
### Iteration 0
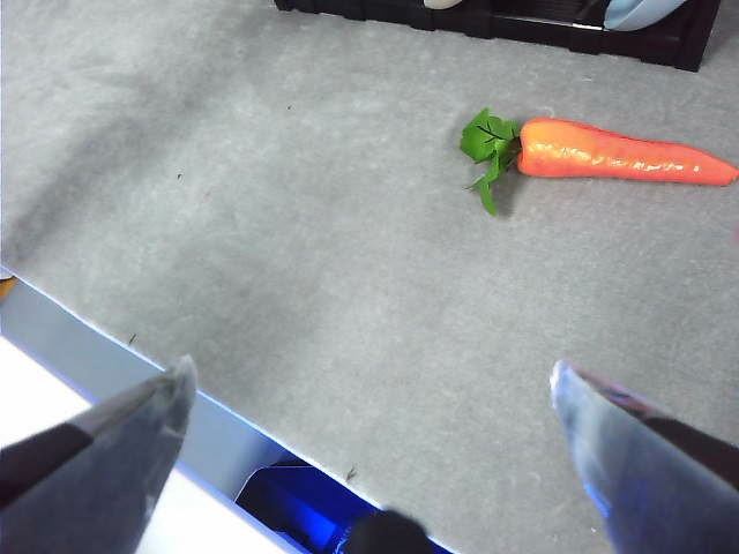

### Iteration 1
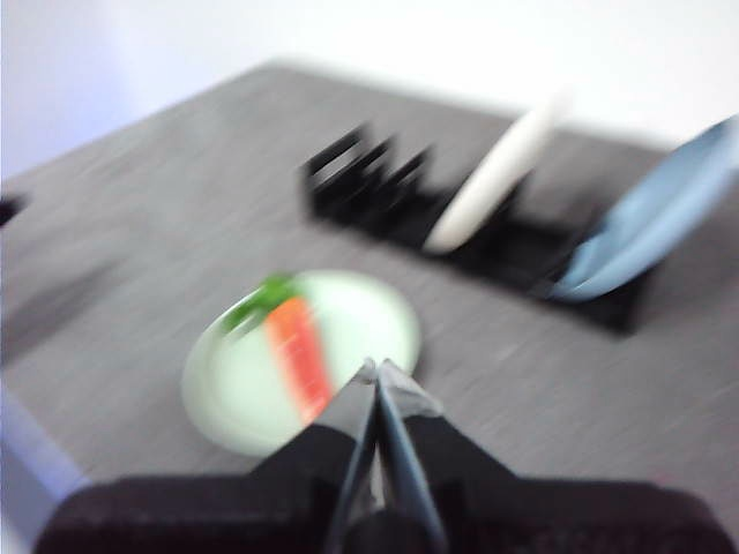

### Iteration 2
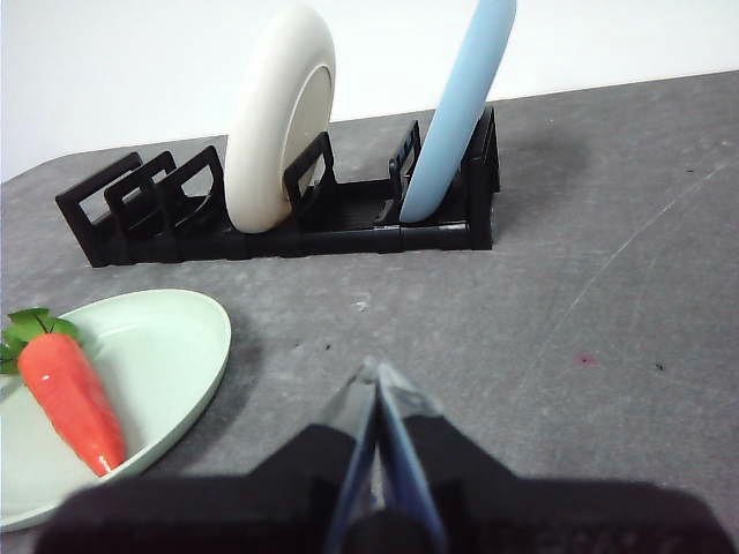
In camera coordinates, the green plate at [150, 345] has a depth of 38.6 cm.
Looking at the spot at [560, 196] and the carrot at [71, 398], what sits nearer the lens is the carrot at [71, 398].
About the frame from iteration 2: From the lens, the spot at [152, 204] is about 53.7 cm away.
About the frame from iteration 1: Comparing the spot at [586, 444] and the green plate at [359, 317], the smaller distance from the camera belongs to the spot at [586, 444].
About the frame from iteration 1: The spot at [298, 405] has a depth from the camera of 45.4 cm.
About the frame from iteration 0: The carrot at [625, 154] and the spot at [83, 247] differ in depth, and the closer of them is the carrot at [625, 154].
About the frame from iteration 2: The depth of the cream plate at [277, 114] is 37.7 cm.
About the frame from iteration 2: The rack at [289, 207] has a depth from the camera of 47.1 cm.
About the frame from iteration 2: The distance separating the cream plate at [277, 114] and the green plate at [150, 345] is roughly 19.4 cm.
